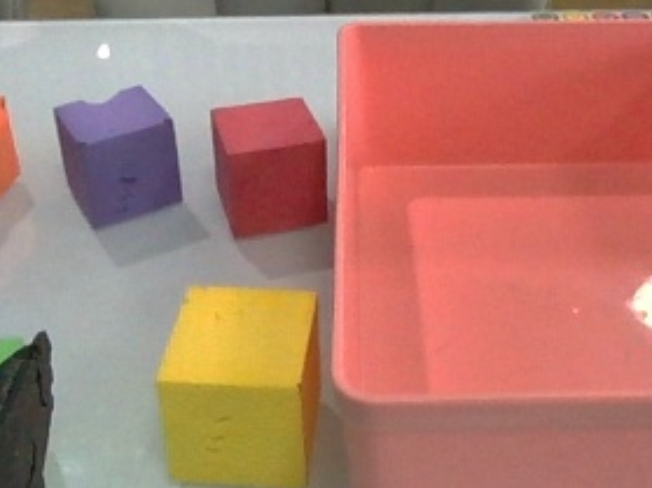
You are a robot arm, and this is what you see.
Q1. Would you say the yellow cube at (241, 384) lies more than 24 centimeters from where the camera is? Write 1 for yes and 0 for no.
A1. 1

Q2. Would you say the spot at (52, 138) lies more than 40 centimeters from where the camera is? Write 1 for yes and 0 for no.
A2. 1

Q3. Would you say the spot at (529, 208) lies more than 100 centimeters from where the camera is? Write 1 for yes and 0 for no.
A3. 0

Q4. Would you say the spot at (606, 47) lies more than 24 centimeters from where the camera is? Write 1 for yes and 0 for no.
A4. 1

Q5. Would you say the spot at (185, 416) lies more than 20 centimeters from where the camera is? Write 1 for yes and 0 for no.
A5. 1

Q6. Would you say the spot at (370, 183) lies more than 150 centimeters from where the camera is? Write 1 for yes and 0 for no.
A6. 0

